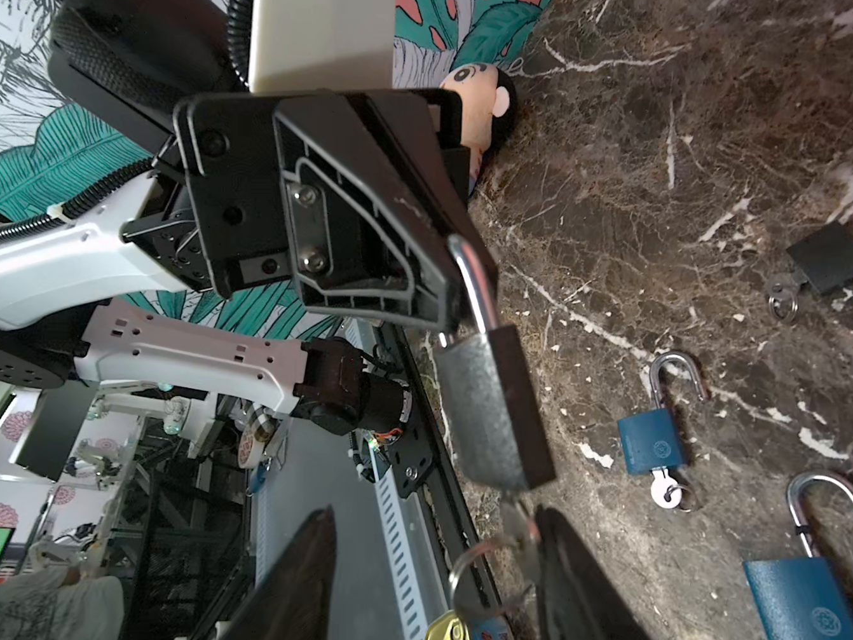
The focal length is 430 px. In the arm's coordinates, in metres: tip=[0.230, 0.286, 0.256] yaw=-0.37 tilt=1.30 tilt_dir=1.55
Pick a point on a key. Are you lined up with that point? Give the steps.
Key: pixel (514, 529)
Going straight down, the gripper lands at: (784, 593)
Gap right in the picture ~ 0.010 m (as if seen from straight overhead; perspective puts the point's pixel left of the landing spot)
Gap up in the picture ~ 0.001 m
Picture right, in the arm's axes = (cos(yaw), sin(yaw)) = (cos(-0.37), sin(-0.37)) = (0.932, -0.362)
Picture up, in the arm's axes = (-sin(yaw), cos(yaw)) = (0.362, 0.932)
Move = gap right * picture right + gap up * picture up = 0.010 * (0.932, -0.362) + 0.001 * (0.362, 0.932) = (0.010, -0.003) m
Target = tip + move = (0.230, 0.286) + (0.010, -0.003) = (0.240, 0.283) m
Length of the move = sqrt(0.010**2 + (-0.003)**2) = 0.010 m
Lined up (within 0.02 m)? 0.010 < 0.02, so yes
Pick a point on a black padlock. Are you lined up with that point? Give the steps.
Black padlock: pixel (490, 407)
Going straight down, the gripper lands at: (784, 593)
Gap right in the picture ~ 0.028 m (as if seen from straight overhead; perspective puts the point's pixel left of the landing spot)
Gap up in the picture ~ 0.015 m
Picture right, in the arm's axes = (cos(yaw), sin(yaw)) = (cos(-0.37), sin(-0.37)) = (0.932, -0.362)
Picture up, in the arm's axes = (-sin(yaw), cos(yaw)) = (0.362, 0.932)
Move = gap right * picture right + gap up * picture up = 0.028 * (0.932, -0.362) + 0.015 * (0.362, 0.932) = (0.032, 0.004) m
Target = tip + move = (0.230, 0.286) + (0.032, 0.004) = (0.262, 0.290) m
Length of the move = sqrt(0.032**2 + 0.004**2) = 0.032 m
Lined up (within 0.02 m)? 0.032 >= 0.02, so no
